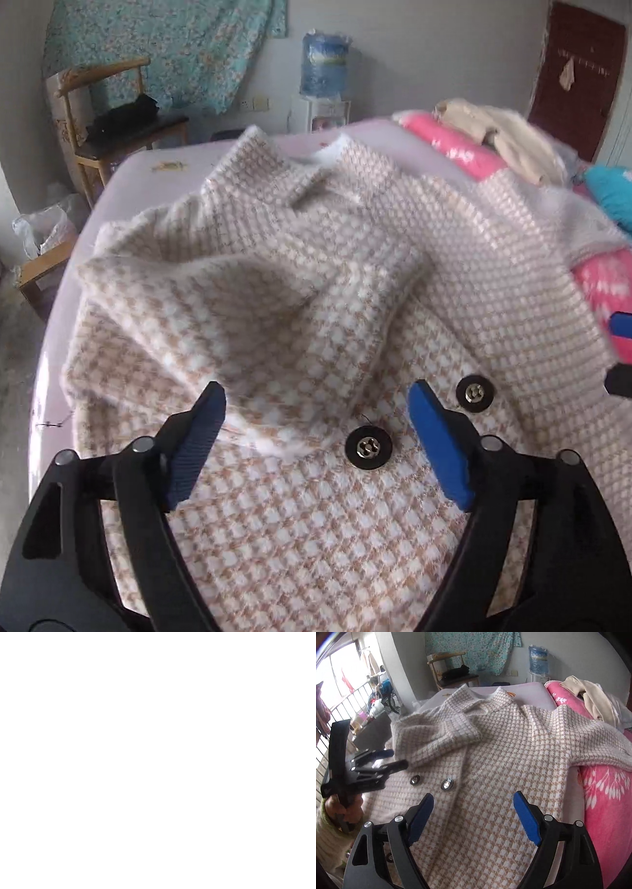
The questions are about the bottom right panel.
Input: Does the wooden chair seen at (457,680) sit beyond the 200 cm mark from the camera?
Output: no
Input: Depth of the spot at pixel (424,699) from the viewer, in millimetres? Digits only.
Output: 1430
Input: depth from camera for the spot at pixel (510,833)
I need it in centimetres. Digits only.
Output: 14.5
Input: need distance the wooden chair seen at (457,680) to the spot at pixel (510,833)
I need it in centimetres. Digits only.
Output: 122.2
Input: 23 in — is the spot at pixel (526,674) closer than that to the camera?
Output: no
